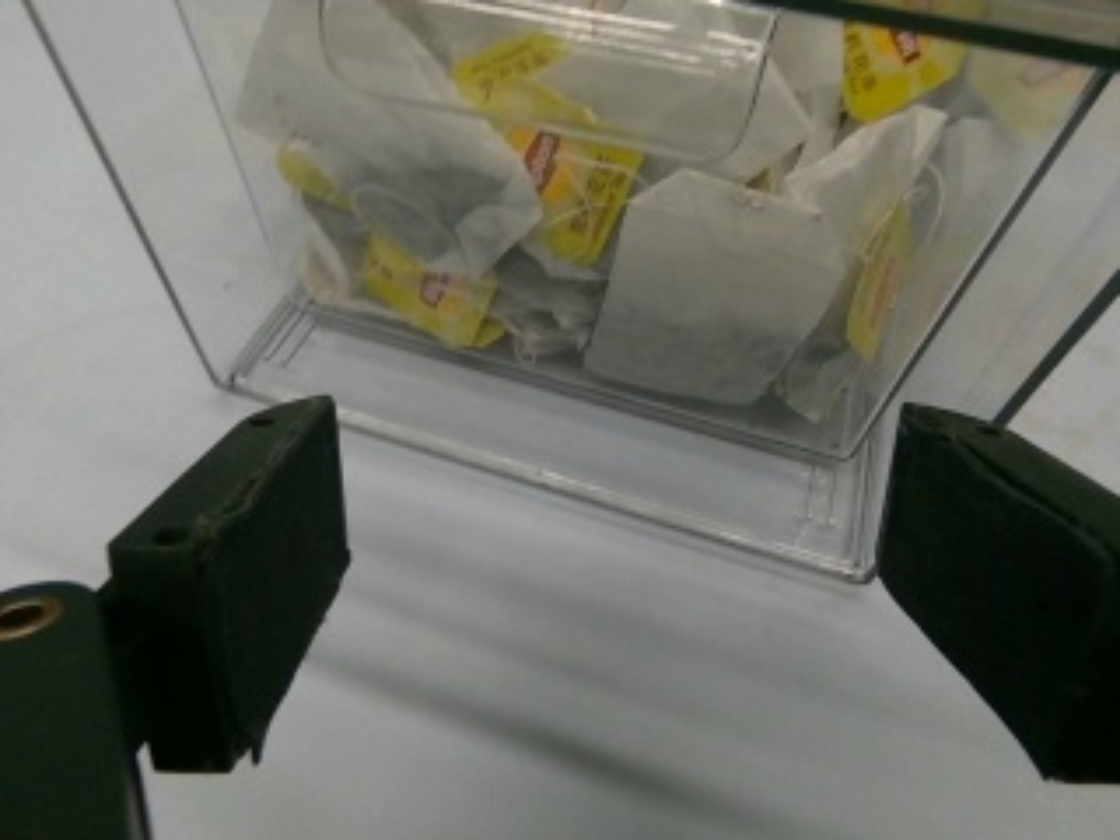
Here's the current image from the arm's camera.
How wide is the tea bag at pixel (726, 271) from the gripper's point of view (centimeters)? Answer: roughly 4.0 cm
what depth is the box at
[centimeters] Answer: roughly 14.3 cm
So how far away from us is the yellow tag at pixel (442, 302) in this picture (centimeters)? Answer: roughly 17.3 cm
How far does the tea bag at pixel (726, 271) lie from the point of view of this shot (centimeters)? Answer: roughly 14.0 cm
